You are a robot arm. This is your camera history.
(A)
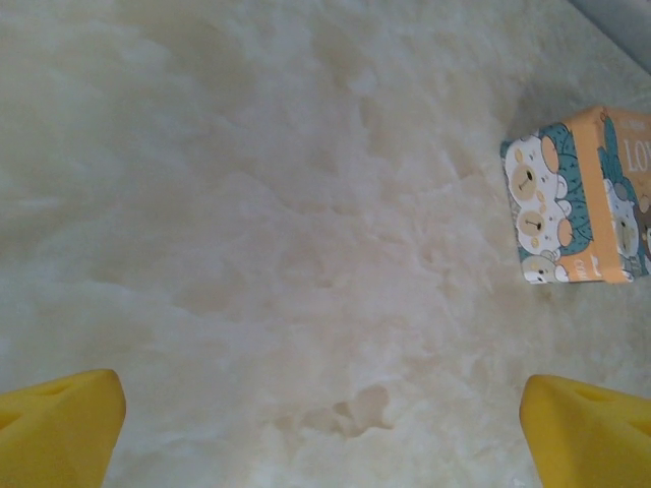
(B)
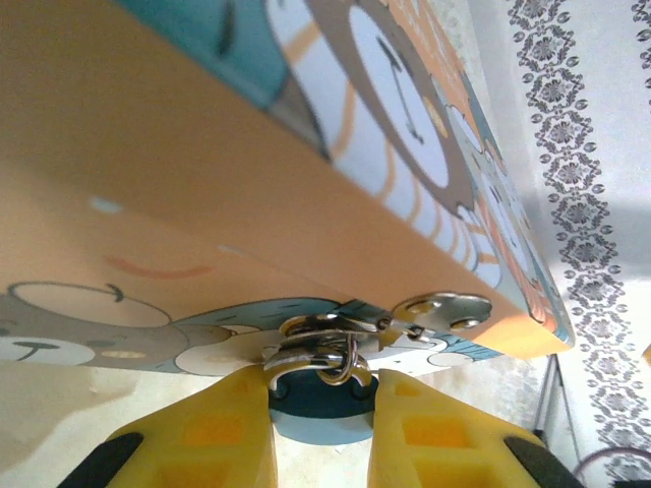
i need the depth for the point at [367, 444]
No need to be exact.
72 millimetres
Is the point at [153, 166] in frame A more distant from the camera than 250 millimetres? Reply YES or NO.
NO
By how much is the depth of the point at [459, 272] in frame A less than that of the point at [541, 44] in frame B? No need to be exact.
265 millimetres
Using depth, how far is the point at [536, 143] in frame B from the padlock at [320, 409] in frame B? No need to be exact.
623 millimetres
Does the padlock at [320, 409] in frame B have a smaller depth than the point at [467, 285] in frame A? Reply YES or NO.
YES
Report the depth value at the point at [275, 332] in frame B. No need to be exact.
88 millimetres
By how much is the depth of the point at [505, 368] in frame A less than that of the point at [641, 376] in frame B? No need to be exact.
269 millimetres
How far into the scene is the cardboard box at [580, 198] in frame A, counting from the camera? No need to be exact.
291 millimetres
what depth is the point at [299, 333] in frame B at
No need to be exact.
82 millimetres
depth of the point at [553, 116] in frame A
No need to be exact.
402 millimetres
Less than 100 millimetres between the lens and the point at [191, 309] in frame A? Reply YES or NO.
NO
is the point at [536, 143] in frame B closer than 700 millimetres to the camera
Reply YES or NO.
YES
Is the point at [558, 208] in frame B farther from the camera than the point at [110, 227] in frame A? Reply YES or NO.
YES
